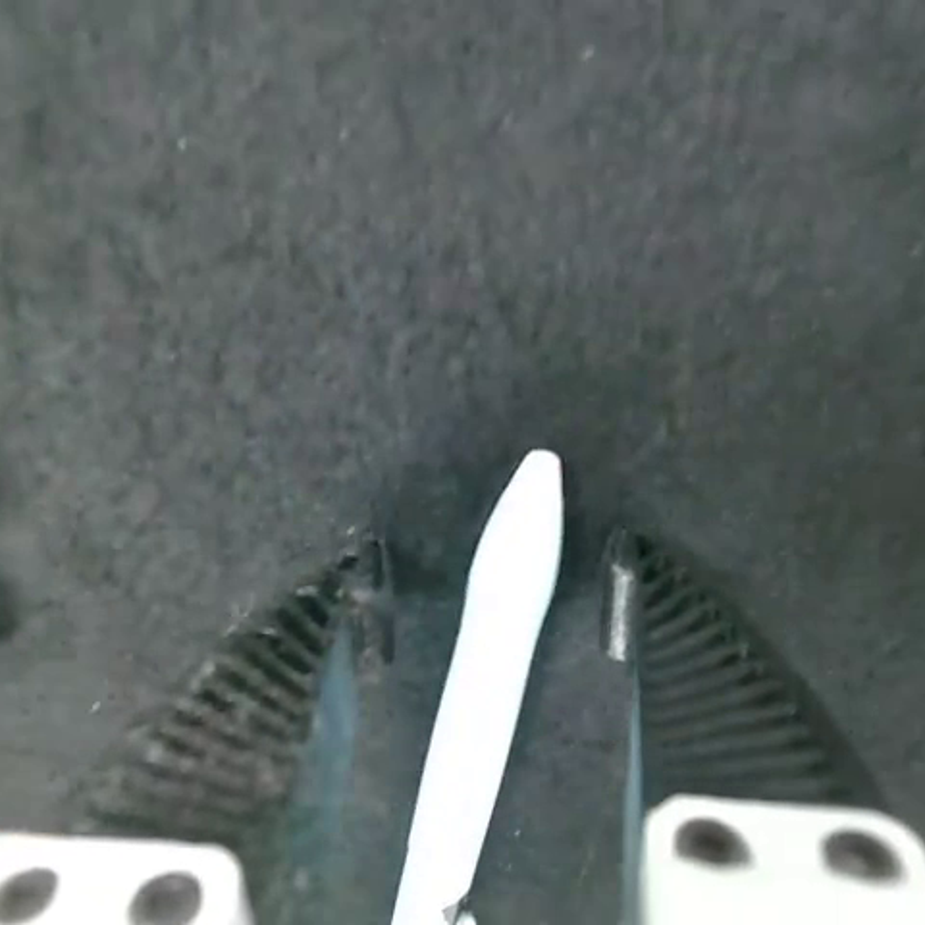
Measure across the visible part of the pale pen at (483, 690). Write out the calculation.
True span: about 1.1 cm
Endpoints: (446, 682), (522, 699)
Apparent span = sqrt((522 - 446)^2 + (699 - 682)^2) = 78 px
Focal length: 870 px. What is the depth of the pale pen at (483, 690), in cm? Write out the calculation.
Distance from the camera = focal length * true span / apparent span = 870 * 1.1 / 78 = 12.3 cm
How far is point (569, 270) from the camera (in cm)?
10.6
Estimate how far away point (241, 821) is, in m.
0.08
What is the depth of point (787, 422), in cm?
11.4
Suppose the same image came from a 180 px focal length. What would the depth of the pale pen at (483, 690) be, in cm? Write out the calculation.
Distance from the camera = focal length * true span / apparent span = 180 * 1.1 / 78 = 2.5 cm
